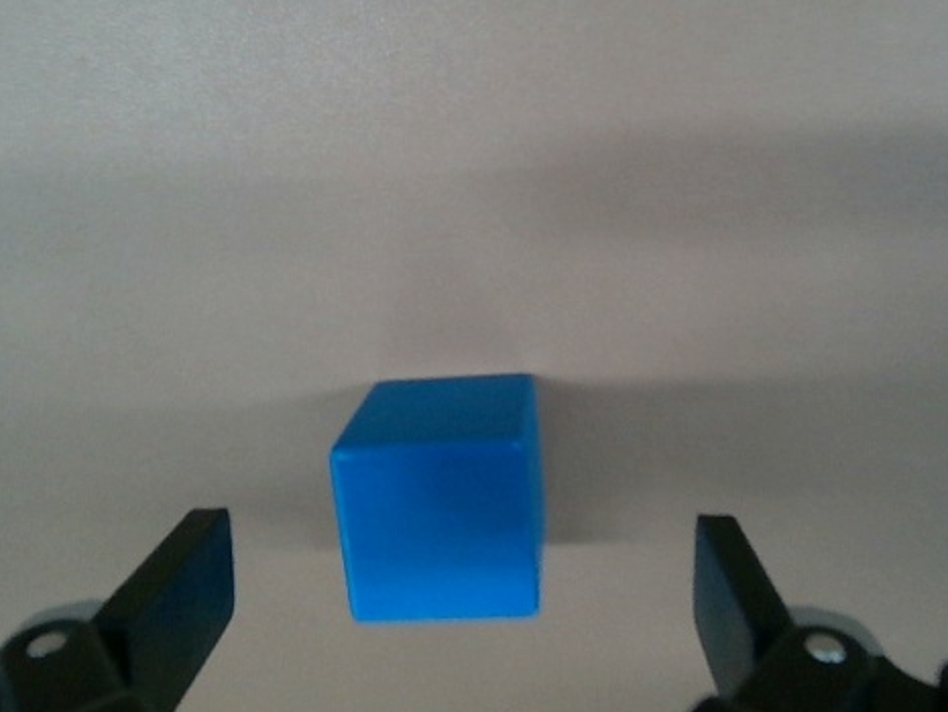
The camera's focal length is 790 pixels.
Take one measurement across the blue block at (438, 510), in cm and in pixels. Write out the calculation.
Actual span ≈ 6.7 cm
Opposite edges: (432, 378), (444, 618)
Span in pixels = √((444 - 432)² + (618 - 378)²) = 240 px
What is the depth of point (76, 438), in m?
0.256
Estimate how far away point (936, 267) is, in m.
0.231
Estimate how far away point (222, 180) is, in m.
0.237
